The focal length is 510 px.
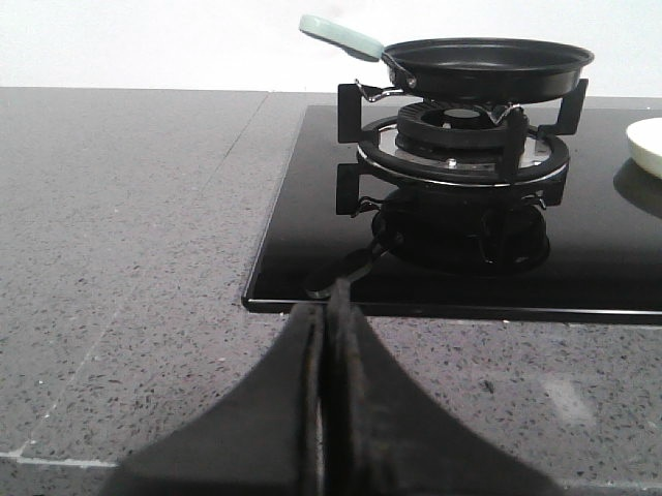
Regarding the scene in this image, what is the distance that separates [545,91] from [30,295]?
0.342 metres

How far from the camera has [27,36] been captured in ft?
2.234

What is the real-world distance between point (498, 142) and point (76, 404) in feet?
1.070

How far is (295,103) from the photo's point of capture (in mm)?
647

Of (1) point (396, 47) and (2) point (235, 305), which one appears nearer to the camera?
(2) point (235, 305)

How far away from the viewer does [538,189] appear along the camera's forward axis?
15.01 inches

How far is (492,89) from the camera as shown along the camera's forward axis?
0.348 meters

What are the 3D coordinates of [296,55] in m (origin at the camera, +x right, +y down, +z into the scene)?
(-0.048, -0.229, 0.685)

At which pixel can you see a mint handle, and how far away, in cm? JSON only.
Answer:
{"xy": [341, 35], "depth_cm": 35.3}

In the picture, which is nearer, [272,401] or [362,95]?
[272,401]

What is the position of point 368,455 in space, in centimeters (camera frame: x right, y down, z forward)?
(0.5, 2.8, 6.3)

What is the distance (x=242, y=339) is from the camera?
0.757 ft

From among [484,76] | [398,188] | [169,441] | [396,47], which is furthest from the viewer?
[396,47]

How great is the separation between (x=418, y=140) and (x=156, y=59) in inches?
17.40

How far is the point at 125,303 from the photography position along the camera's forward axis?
0.256 metres

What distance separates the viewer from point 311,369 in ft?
0.301

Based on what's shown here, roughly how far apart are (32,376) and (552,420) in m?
0.207

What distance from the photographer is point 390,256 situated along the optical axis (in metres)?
0.292
